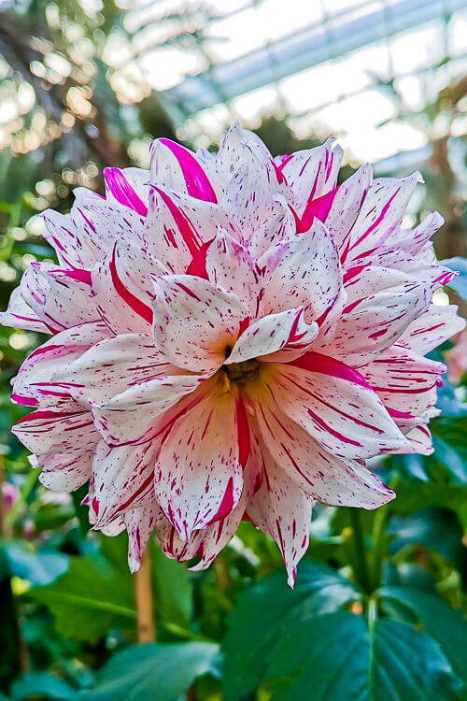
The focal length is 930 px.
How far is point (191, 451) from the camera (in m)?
0.383
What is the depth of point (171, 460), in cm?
37.9
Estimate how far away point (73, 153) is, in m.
0.899
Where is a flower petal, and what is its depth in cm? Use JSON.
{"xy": [201, 464], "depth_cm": 38.1}
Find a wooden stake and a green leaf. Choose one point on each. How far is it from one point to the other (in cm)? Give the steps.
Wooden stake: at (145, 601), depth ≈ 61.9 cm
Green leaf: at (89, 598), depth ≈ 68.0 cm
Difference across the image ≈ 4.9 cm
Depth difference = 68.0 − 61.9 = 6.1 cm
Total distance = √(difference across the image² + depth difference²) = √(4.9² + 6.1²) = 7.8 cm
